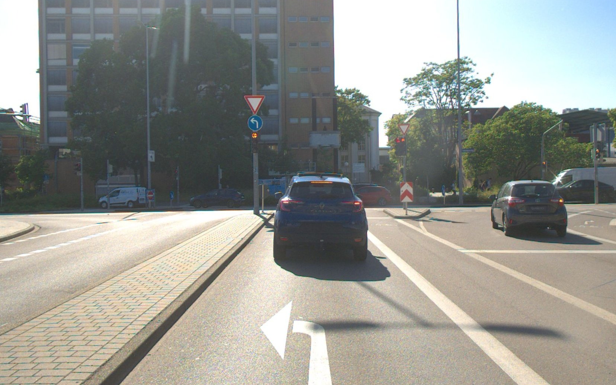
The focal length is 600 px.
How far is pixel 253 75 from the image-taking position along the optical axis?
65.1m

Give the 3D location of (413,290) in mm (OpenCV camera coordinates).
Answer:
(1472, 1308, 8390)

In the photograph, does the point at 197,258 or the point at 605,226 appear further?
the point at 605,226

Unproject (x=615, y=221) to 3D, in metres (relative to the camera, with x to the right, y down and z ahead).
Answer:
(11.06, 0.98, 21.28)

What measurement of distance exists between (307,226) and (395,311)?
3.81m

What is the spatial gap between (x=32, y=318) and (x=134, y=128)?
56.2 m

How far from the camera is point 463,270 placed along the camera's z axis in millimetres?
10253

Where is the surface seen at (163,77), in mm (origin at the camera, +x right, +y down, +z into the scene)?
(-14360, -10930, 60038)

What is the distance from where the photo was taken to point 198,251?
11.7 m

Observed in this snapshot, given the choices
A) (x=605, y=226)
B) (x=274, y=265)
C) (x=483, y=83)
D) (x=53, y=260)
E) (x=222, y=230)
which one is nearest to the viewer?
(x=274, y=265)

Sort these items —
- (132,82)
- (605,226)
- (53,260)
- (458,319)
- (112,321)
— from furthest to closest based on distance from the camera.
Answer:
1. (132,82)
2. (605,226)
3. (53,260)
4. (458,319)
5. (112,321)

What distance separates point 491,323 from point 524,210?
10484mm

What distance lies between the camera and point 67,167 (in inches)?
3035

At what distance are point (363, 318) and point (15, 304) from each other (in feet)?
14.5

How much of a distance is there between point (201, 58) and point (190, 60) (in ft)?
3.92

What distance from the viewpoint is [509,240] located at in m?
15.4

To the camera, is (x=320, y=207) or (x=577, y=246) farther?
(x=577, y=246)

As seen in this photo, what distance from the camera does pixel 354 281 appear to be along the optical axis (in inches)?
357

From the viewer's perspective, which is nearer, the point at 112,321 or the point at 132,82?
the point at 112,321

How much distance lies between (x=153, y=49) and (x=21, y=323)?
68.2m

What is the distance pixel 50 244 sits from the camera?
15.7 m

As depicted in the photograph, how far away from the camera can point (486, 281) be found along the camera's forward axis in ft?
29.9

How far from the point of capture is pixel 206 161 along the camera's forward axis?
61040mm
